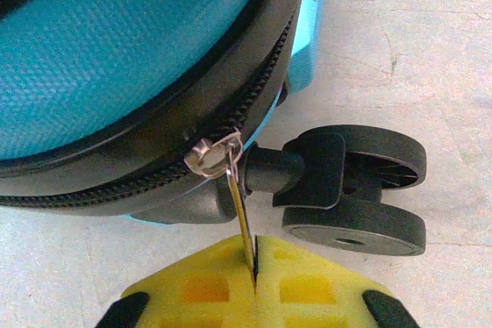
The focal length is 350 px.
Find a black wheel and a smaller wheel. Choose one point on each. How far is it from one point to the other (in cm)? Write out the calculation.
Black wheel: pixel (388, 153), depth ~ 12.7 cm
Smaller wheel: pixel (356, 224), depth ~ 11.7 cm
Gap in the image plane ~ 2.8 cm
Depth gap = 12.7 - 11.7 = 1.0 cm
Straight-line distance = sqrt(gap in the image plane**2 + depth gap**2) = sqrt(2.8**2 + 1.0**2) = 3.0 cm
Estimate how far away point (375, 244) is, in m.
0.130
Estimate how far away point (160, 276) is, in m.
0.069
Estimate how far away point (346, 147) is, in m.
0.129
